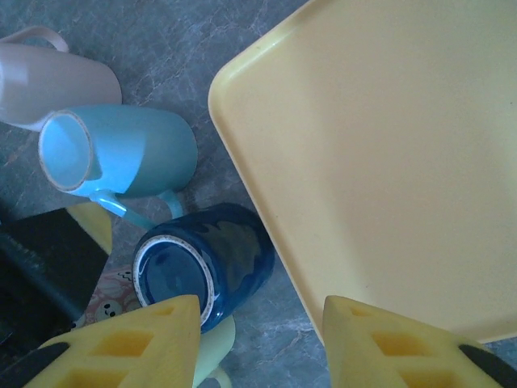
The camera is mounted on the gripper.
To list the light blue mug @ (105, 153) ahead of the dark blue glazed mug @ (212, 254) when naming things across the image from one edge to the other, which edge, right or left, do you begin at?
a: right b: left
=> b
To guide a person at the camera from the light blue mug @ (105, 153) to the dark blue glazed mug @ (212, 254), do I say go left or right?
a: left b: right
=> b
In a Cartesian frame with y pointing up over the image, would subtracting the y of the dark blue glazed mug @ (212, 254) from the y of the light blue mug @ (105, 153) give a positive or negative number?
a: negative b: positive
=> b
